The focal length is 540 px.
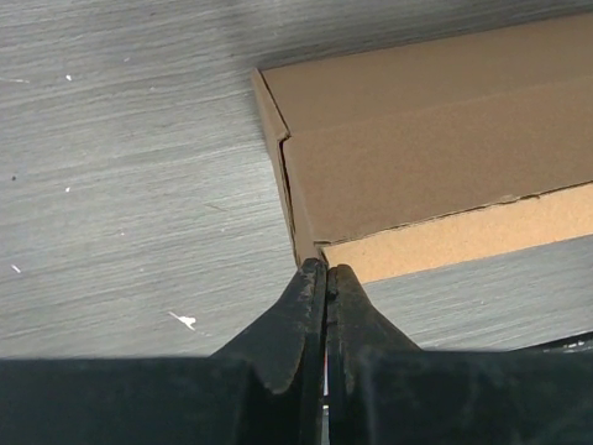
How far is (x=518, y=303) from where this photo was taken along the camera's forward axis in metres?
0.44

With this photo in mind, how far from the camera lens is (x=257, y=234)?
0.39 meters

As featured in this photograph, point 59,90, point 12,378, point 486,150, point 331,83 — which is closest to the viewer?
point 12,378

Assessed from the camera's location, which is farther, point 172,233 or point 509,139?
point 172,233

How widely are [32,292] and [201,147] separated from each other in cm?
15.8

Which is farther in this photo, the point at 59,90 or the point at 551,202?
the point at 59,90

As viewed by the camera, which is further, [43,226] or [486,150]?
[43,226]

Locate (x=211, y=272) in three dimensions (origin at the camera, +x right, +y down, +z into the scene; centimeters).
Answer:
(-6.1, 3.6, 39.6)

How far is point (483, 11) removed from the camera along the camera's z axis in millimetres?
343

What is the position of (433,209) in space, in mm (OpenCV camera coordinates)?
(42, -4, 160)

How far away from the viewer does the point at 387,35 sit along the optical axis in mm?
342

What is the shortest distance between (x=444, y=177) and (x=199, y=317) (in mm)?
280

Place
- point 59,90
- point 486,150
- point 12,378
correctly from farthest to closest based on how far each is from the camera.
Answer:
point 59,90, point 486,150, point 12,378

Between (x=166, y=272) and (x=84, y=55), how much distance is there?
0.510ft

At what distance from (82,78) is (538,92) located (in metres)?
0.26

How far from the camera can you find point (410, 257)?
16.3 cm

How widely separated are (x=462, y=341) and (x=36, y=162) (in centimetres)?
35.3

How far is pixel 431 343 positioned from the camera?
1.466 feet

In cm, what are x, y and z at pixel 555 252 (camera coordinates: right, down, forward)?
(21.4, 2.5, 42.6)

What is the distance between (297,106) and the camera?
0.25 m

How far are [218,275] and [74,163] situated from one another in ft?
0.40

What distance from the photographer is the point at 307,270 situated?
0.436ft

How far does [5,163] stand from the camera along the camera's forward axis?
349mm
